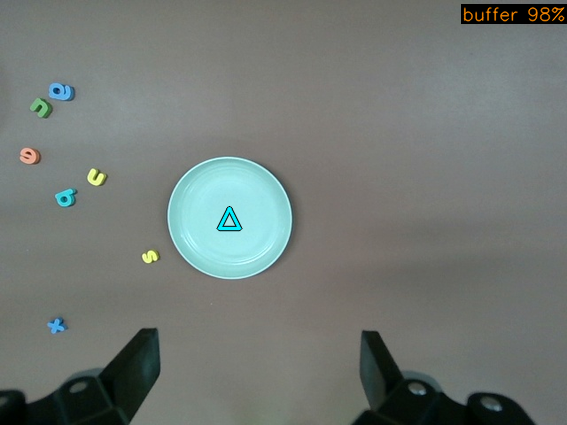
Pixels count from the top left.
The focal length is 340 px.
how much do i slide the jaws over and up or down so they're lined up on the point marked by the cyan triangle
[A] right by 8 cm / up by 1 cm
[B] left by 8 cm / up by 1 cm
[B]
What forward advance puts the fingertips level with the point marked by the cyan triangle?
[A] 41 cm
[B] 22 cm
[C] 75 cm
[A]
